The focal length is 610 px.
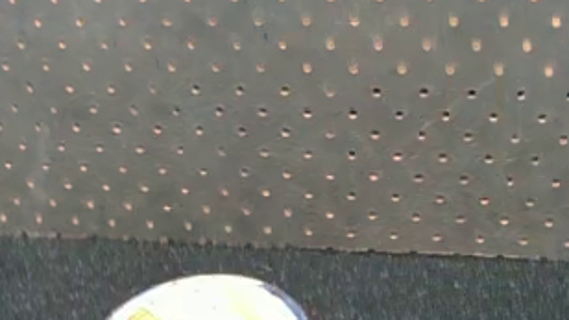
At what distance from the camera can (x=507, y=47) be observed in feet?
1.031

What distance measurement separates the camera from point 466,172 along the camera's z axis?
0.345 meters

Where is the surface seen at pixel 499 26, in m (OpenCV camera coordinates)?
(0.111, -0.068, 0.311)

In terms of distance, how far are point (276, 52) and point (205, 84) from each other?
0.149ft

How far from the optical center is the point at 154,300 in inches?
10.71

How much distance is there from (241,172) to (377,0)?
0.128 meters

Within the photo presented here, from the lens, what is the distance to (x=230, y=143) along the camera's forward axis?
362mm

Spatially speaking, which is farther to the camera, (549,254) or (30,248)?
(30,248)

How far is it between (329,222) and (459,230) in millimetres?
78

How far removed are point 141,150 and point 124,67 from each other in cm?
5.2

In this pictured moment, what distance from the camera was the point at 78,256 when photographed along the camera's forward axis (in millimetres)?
390

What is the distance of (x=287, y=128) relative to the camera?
352mm

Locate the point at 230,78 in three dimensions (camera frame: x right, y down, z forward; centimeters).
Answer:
(-3.1, -4.6, 34.6)

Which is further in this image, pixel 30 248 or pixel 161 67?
pixel 30 248

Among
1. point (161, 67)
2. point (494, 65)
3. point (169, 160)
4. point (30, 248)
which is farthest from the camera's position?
point (30, 248)

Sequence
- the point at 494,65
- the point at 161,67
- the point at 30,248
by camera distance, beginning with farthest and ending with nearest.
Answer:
the point at 30,248, the point at 161,67, the point at 494,65

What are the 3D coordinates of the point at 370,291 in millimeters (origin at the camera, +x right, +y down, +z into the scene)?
(50, 75, 344)

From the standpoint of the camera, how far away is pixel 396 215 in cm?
36.2

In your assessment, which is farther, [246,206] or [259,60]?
[246,206]

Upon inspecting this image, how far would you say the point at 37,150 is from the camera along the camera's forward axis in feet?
1.268

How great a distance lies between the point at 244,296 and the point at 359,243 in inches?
4.53

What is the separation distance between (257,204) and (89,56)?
0.432 ft

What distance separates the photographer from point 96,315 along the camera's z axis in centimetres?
33.9
